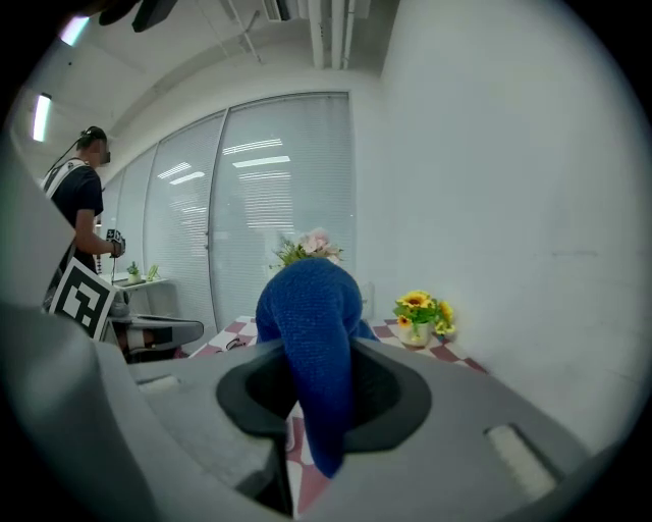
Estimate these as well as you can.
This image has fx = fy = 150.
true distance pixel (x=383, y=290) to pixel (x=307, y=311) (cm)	97
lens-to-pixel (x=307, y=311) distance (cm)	8
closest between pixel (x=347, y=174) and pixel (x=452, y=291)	pixel (x=452, y=291)
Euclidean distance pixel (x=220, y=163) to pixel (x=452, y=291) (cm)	164
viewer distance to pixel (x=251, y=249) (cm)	102
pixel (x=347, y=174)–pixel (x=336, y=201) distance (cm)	21
